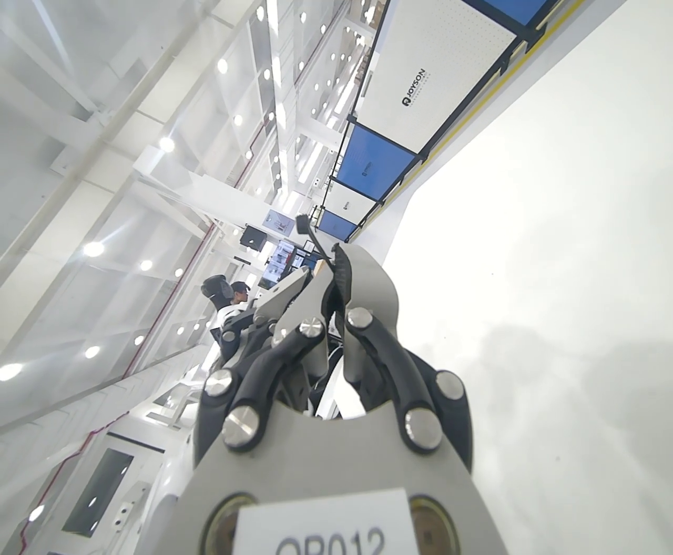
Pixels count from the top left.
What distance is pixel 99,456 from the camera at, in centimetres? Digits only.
429.3
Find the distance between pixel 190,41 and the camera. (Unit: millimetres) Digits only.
3379
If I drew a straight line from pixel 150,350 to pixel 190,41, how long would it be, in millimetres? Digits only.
5772
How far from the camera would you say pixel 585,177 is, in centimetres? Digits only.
20.5
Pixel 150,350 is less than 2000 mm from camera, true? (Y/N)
N
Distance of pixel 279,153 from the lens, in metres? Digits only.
5.801
